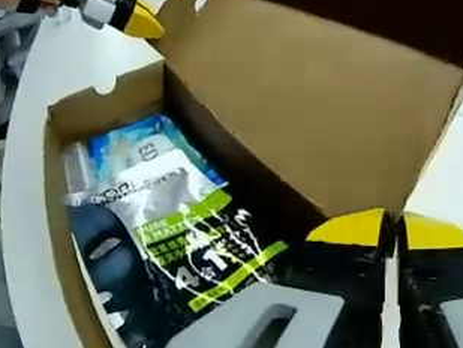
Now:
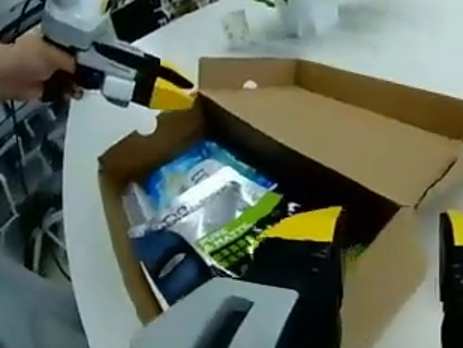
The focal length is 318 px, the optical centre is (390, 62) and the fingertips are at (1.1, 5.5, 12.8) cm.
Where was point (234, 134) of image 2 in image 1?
[190, 116]
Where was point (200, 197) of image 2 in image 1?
[144, 177]
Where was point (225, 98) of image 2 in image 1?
[190, 75]
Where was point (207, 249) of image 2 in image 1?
[145, 240]
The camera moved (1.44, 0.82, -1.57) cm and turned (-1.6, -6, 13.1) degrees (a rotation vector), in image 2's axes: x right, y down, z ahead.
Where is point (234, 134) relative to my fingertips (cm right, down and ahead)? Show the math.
Same point in image 1: (190, 116)
Lens distortion: too large to triangulate
Depth by eye ≈ 27.6 cm
Right of the camera ≈ -15.2 cm
Down from the camera ≈ 6.9 cm
From the fingertips = (right, down, depth) - fingertips = (-15.2, 6.9, 27.6) - (1.1, 5.5, 12.8) = (-16.3, 1.4, 14.8) cm
Between the fingers? no
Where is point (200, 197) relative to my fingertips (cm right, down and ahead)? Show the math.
Same point in image 1: (144, 177)
Lens distortion: too large to triangulate
Depth by eye ≈ 20.6 cm
Right of the camera ≈ -15.4 cm
Down from the camera ≈ 10.8 cm
From the fingertips = (right, down, depth) - fingertips = (-15.4, 10.8, 20.6) - (1.1, 5.5, 12.8) = (-16.5, 5.3, 7.8) cm
Between the fingers? no
